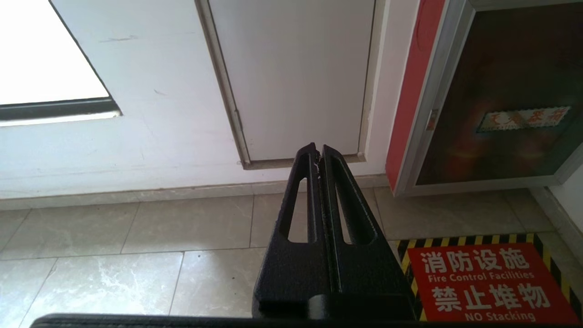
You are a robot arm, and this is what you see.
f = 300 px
### quick q: pixel (486,132) farther from cam than pixel (401,231)?
[A] No
[B] Yes
[A] No

### What distance separates the red floor sign at (487,282) from the camera?
[A] 1.83 m
[B] 1.15 m
[C] 2.91 m
[D] 4.63 m
[B] 1.15 m

### I want to know how far pixel (163,309) is from the camera.
[A] 5.17 m
[B] 2.48 m
[C] 1.19 m
[D] 10.77 m
[C] 1.19 m

